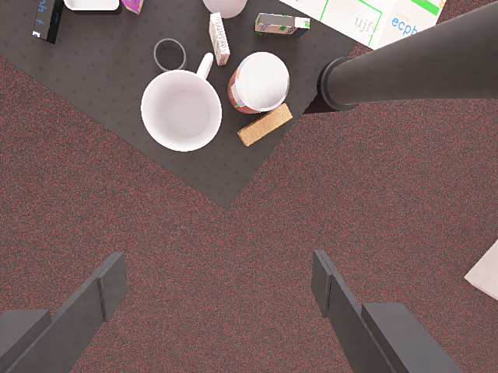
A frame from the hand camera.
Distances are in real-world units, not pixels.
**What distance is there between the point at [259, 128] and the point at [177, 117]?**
~137 millimeters

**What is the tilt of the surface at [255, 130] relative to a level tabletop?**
~0 degrees

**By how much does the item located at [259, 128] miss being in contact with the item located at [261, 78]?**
~10 millimeters

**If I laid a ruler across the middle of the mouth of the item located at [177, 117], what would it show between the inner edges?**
~93 millimeters

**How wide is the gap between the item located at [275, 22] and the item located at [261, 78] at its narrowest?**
~52 millimeters

